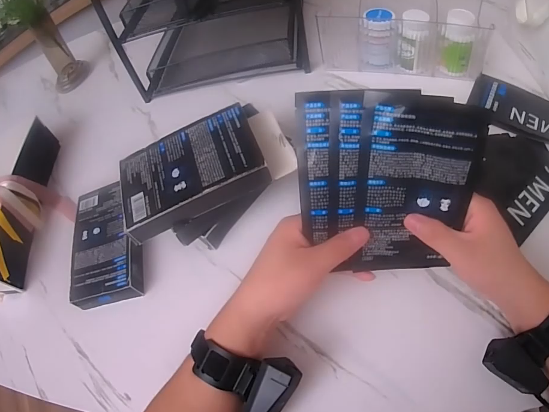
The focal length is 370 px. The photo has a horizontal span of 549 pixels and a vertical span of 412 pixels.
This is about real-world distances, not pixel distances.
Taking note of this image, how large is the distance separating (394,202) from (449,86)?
0.317m

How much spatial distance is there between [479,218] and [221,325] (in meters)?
0.241

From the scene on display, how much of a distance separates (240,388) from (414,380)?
16.9 cm

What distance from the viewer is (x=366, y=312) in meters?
0.364

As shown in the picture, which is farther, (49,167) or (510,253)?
(49,167)

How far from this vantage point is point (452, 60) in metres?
0.478

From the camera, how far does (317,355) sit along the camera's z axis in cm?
35.4

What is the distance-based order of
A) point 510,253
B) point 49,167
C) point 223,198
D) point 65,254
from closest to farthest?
point 510,253
point 223,198
point 65,254
point 49,167

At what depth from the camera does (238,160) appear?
1.241 ft

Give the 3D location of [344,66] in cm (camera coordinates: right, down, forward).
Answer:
(10.6, -22.6, 56.0)

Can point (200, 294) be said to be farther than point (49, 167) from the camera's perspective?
No

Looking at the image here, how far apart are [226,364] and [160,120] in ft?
1.425

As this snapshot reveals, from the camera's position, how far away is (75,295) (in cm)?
44.0

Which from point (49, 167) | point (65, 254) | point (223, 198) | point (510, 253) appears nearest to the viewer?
point (510, 253)

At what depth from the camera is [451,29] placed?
0.440 meters

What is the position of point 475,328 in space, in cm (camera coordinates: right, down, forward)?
(20.2, 12.7, 32.3)

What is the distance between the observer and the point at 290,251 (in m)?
0.306

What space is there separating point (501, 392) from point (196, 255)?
0.378m

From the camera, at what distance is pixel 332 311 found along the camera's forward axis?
14.75 inches

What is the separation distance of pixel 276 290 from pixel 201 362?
9.7 cm

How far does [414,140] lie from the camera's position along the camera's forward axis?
26.4cm

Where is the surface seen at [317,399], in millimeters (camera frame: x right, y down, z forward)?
(36, 193, 333)
